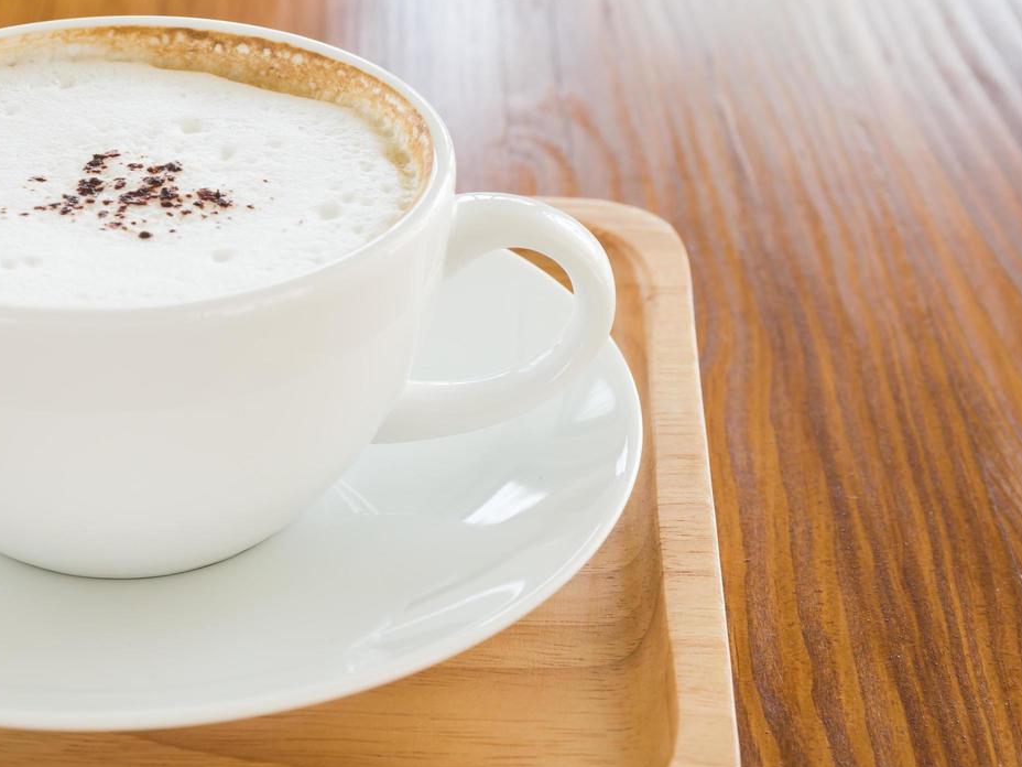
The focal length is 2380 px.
is the cup handle located at x=547, y=365 over 5 centimetres wide
no
What's the length of the vector from the white saucer located at x=90, y=641 to the cup handle located at x=547, y=365? No need to be exact. Spell it out.
eight centimetres
